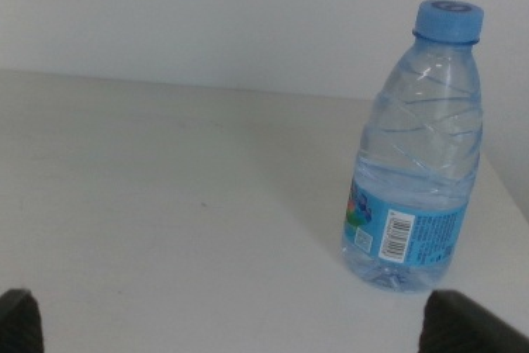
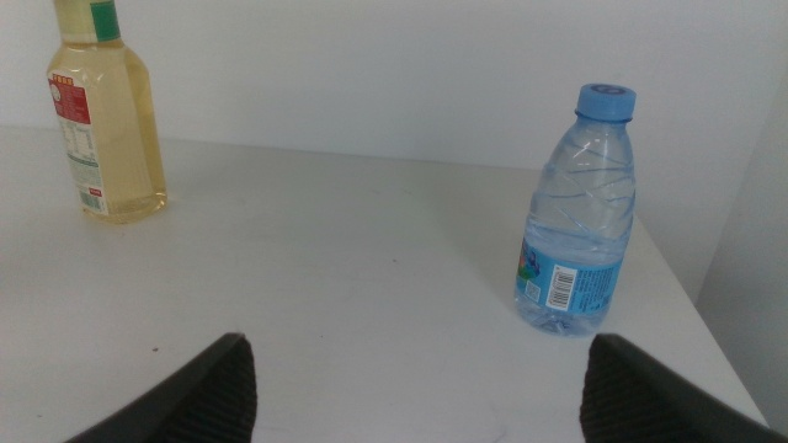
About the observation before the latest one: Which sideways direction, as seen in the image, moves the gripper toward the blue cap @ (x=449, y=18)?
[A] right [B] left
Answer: [A]
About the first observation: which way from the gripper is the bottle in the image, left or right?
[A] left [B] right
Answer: [B]
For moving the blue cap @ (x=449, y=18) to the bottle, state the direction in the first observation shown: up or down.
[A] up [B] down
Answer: [B]
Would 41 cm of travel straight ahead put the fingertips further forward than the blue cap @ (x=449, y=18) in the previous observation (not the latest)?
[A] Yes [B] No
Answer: [A]
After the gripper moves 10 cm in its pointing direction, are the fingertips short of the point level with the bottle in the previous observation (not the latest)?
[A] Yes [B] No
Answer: [A]
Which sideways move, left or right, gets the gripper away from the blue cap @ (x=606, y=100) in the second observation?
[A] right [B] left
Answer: [B]
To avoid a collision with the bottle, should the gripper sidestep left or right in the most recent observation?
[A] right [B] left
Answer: [B]
